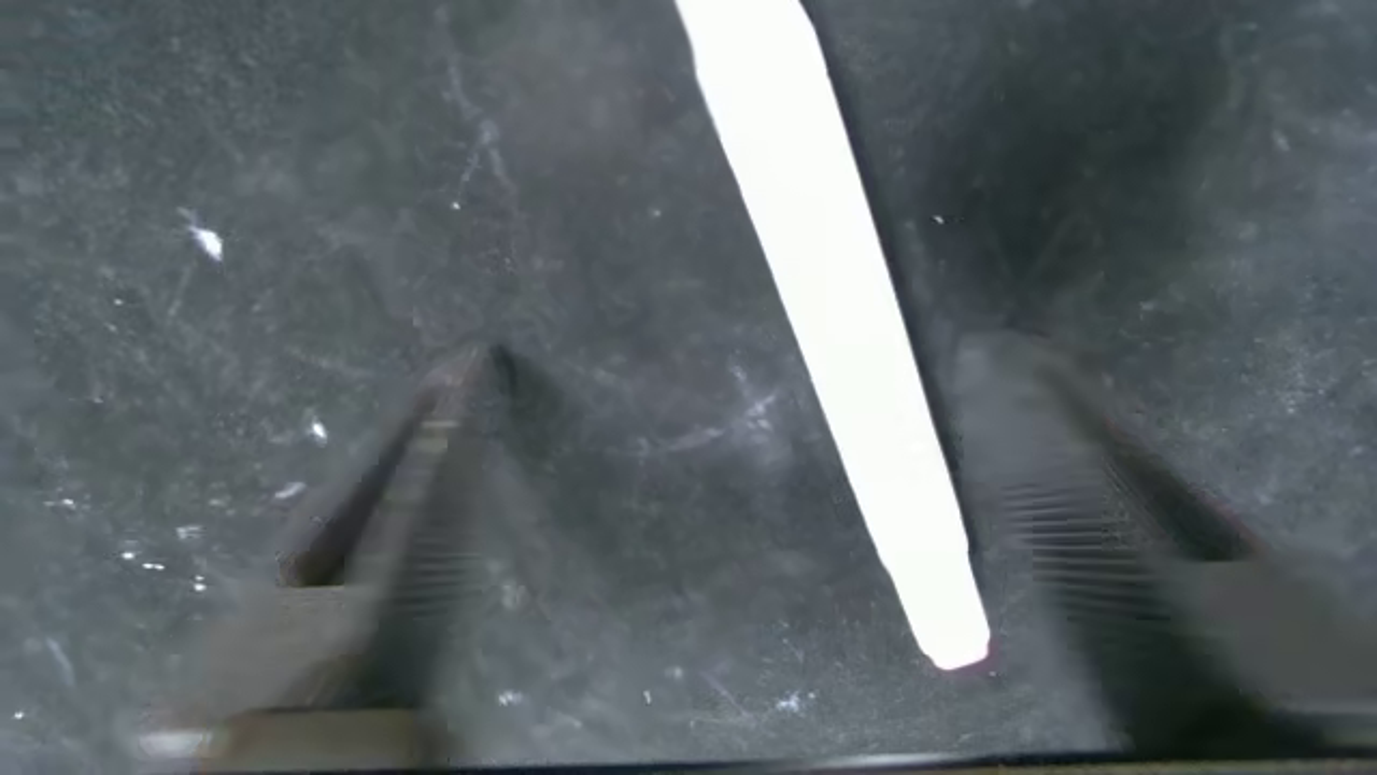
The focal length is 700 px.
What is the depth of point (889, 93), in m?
0.102
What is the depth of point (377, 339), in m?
0.117
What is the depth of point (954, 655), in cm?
15.1
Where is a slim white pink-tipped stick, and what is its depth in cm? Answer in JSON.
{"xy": [840, 321], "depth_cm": 11.6}
